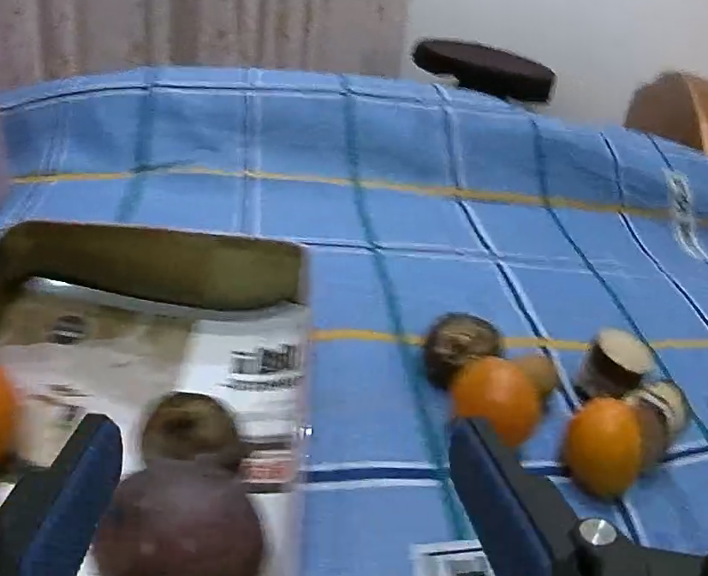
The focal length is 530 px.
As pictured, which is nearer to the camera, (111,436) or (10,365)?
(111,436)

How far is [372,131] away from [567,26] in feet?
7.802

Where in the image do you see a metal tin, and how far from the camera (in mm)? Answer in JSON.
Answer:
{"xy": [158, 250], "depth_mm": 227}

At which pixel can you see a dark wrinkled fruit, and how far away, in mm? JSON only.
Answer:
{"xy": [190, 430], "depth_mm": 163}

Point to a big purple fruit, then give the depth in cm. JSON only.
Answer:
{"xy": [180, 542], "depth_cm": 10.5}

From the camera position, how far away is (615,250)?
0.363 m

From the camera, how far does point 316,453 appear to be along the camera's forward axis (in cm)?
19.4

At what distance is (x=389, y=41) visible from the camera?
2.325 metres

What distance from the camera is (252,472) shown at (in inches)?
7.03

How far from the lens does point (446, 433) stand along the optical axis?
8.23 inches

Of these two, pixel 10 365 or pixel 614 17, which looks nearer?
pixel 10 365

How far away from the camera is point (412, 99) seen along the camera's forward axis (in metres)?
0.400

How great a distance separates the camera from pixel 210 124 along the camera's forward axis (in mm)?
369

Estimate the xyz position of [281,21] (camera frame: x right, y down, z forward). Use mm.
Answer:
(-217, -873, 1557)

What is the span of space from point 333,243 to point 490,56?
6.895 feet

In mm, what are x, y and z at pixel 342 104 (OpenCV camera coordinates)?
(-7, -140, 387)

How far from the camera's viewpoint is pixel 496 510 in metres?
0.091

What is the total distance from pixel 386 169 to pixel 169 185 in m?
0.159

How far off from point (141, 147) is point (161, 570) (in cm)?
32.8

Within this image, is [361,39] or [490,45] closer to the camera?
[361,39]
